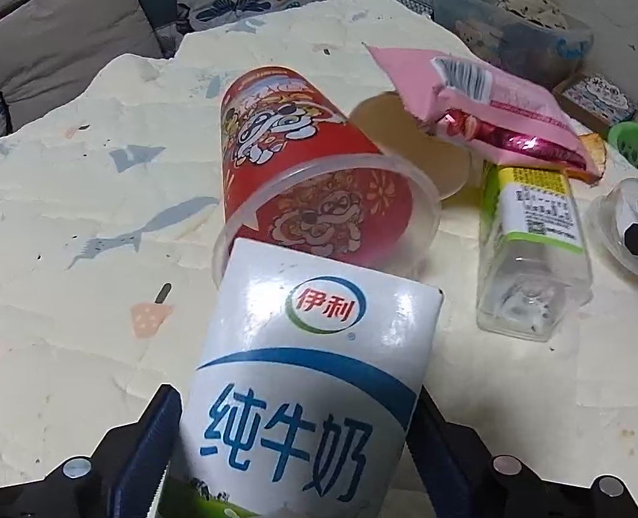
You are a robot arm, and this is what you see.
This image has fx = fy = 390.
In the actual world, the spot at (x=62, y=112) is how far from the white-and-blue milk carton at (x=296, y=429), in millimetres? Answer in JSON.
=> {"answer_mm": 448}
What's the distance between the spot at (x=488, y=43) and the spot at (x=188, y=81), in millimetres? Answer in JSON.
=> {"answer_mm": 875}
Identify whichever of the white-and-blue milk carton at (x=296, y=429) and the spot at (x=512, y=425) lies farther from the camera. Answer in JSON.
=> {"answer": "spot at (x=512, y=425)"}
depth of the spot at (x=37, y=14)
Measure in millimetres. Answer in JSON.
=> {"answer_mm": 878}
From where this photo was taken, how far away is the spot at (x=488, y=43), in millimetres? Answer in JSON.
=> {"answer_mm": 869}
